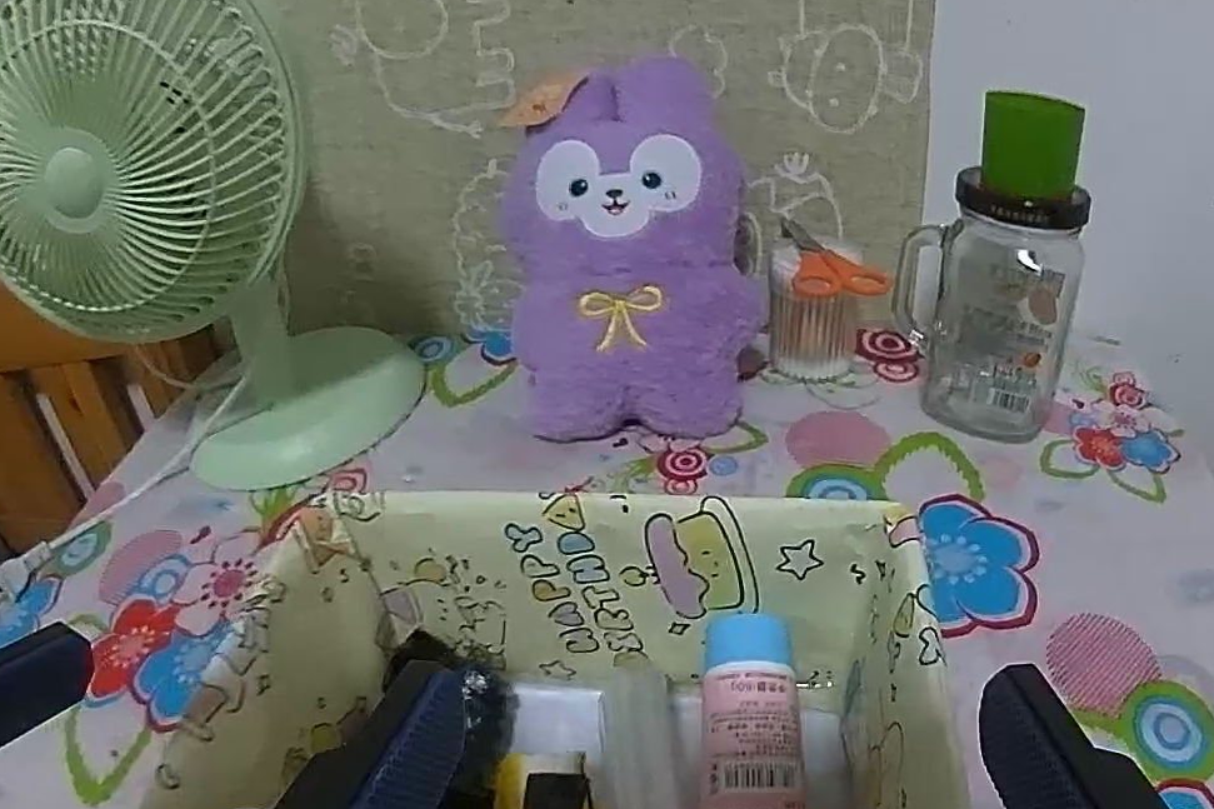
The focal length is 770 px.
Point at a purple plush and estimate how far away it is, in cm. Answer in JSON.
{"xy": [622, 251], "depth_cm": 38.7}
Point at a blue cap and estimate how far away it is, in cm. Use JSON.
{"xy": [748, 640], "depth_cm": 22.9}
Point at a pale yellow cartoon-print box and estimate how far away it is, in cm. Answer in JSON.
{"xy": [603, 514], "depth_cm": 23.2}
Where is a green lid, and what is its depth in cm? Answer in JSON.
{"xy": [1033, 149], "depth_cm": 33.2}
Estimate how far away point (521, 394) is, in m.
0.47
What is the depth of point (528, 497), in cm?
23.3
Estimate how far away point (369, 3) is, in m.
0.40
